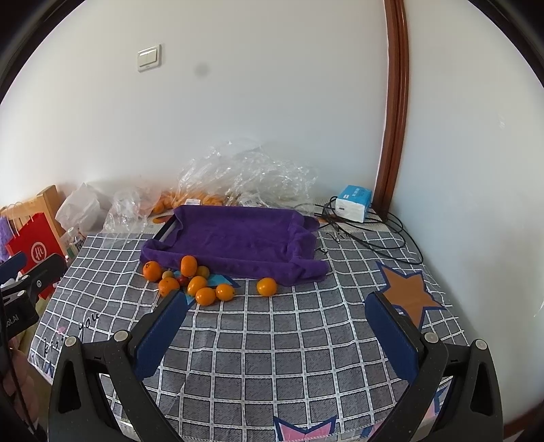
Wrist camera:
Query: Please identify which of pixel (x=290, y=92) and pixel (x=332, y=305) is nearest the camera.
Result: pixel (x=332, y=305)
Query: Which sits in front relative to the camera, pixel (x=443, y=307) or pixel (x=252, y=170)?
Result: pixel (x=443, y=307)
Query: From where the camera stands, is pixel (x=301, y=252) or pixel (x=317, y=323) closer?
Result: pixel (x=317, y=323)
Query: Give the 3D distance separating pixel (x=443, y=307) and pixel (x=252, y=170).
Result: 0.621 metres
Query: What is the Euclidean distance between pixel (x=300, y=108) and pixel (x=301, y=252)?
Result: 0.439 metres
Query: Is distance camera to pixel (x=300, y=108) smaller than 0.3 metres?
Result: no
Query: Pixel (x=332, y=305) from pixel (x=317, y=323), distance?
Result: 0.044 metres
